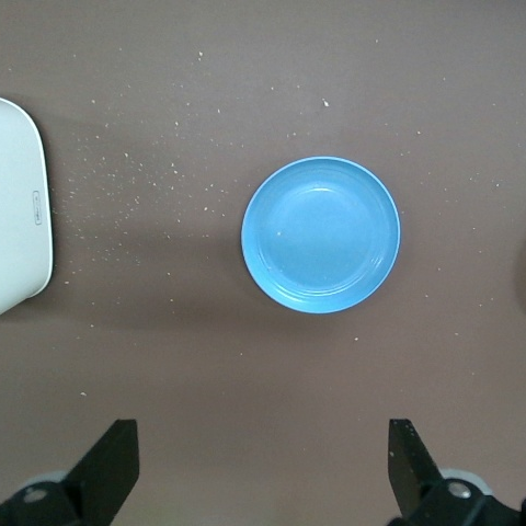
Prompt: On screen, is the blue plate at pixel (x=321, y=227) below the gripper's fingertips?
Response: No

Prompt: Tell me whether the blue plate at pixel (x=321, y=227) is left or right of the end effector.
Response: Right

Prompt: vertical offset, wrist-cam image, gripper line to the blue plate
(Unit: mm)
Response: Up: 80 mm

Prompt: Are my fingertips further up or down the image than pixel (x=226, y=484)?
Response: Up

